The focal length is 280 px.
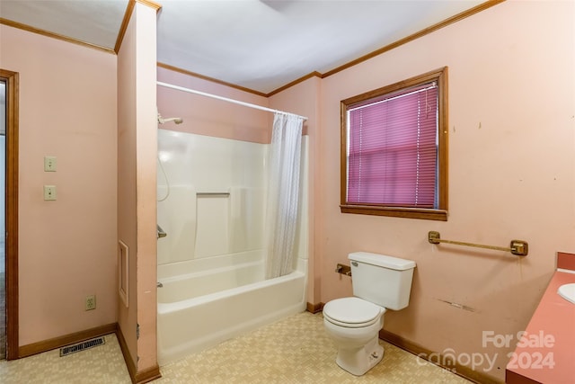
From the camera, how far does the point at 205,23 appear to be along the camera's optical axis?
1.87 metres

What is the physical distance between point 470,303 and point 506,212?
60 cm

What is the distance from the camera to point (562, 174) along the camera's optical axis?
1415 mm

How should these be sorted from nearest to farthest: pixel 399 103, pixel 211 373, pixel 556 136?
pixel 556 136, pixel 211 373, pixel 399 103

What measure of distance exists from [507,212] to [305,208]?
1.56m

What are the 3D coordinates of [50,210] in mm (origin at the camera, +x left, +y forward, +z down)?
(1703, 1992, 136)

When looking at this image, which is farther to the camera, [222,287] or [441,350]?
[222,287]

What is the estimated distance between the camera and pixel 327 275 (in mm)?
2635

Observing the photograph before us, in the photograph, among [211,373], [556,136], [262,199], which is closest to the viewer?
[556,136]

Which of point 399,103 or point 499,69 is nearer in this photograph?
point 499,69

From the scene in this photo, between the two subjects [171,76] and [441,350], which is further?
[171,76]

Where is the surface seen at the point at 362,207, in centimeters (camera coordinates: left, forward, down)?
(-62, 230, 13)

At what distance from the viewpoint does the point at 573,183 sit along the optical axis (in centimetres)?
139

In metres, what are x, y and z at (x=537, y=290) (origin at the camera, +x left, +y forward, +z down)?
(-1.34, 1.49, 0.53)

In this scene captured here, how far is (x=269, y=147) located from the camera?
3.13 meters

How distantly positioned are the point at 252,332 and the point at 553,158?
2265 millimetres

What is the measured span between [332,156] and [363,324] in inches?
56.9

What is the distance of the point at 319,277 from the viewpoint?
2.69m

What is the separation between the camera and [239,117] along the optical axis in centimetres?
296

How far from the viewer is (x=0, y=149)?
408cm

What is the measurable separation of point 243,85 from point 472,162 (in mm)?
2239

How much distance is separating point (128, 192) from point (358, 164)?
1.75 metres

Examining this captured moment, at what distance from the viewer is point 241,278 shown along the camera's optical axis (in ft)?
9.33
